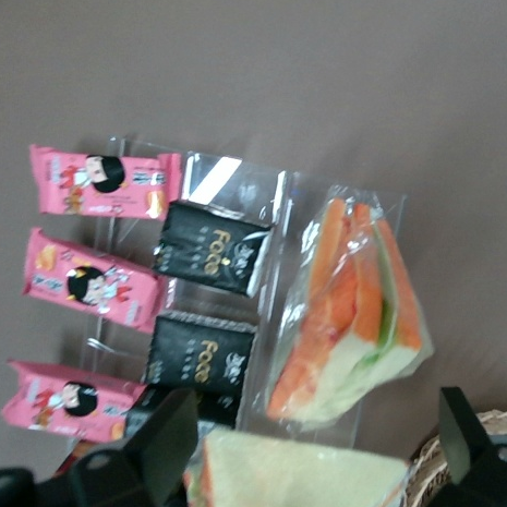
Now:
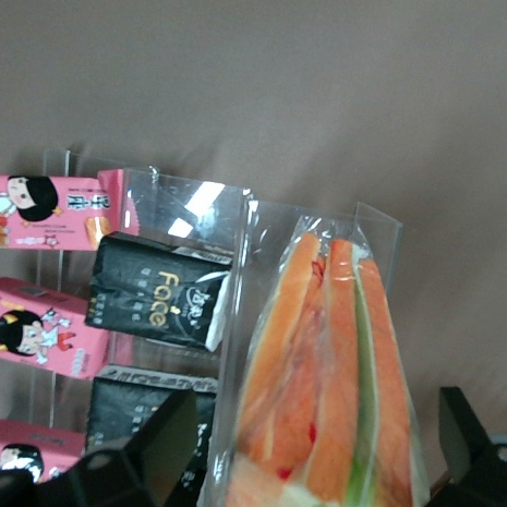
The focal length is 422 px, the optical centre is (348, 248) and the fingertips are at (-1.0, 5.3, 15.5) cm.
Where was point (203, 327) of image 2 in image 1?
[246, 276]
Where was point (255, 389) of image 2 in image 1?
[313, 284]
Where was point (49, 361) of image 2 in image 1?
[108, 311]
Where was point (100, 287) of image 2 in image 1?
[168, 241]
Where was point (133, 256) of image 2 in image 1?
[195, 217]
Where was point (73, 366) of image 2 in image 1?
[127, 316]
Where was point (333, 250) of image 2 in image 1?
[355, 211]
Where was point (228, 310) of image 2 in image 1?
[265, 264]
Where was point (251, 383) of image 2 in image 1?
[310, 281]
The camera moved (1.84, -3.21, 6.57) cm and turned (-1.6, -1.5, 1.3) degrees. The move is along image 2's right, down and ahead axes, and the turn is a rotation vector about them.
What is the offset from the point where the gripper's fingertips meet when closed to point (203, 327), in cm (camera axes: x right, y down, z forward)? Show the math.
Match in image 1: (246, 276)
Lens distortion: small
Corrected for the turn = (246, 276) rotated by (1.6, 1.5, -1.3) degrees = (258, 266)
Shift in y = 266 − 327 = -61 px
Pixels from centre = 266 − 248 = 18 px
Depth = (focal length × move down − pixels from centre × move ahead) / shift = (422 × (-3.21) − 18 × 6.57) / (-61) = (-1354.62 − 118.26) / (-61) = -1472.88 / (-61) = 24.1 cm
Right of the camera = (x − centre x) × depth / focal length = (203 − 348) × 24.1 / 422 = -8.3 cm
Down from the camera = (y − centre y) × depth / focal length = (327 − 248) × 24.1 / 422 = 4.5 cm
Offset = (right, down, depth) − fingertips = (-8.3, 4.5, 24.1) − (-1.0, 5.3, 15.5) = (-7.3, -0.8, 8.6) cm
Is that point where the fingertips would close? no
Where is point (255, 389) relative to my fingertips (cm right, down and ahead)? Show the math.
Match in image 1: (313, 284)
Lens distortion: small
Corrected for the turn = (313, 284) rotated by (1.6, 1.5, -1.3) degrees = (325, 273)
Shift in y = 273 − 389 = -116 px
Pixels from centre = 273 − 248 = 25 px
Depth = (focal length × move down − pixels from centre × move ahead) / shift = (422 × (-3.21) − 25 × 6.57) / (-116) = (-1354.62 − 164.25) / (-116) = -1518.87 / (-116) = 13.1 cm
Right of the camera = (x − centre x) × depth / focal length = (255 − 348) × 13.1 / 422 = -2.9 cm
Down from the camera = (y − centre y) × depth / focal length = (389 − 248) × 13.1 / 422 = 4.4 cm
Offset = (right, down, depth) − fingertips = (-2.9, 4.4, 13.1) − (-1.0, 5.3, 15.5) = (-1.9, -0.9, -2.4) cm
Is that point where the fingertips would close? maybe
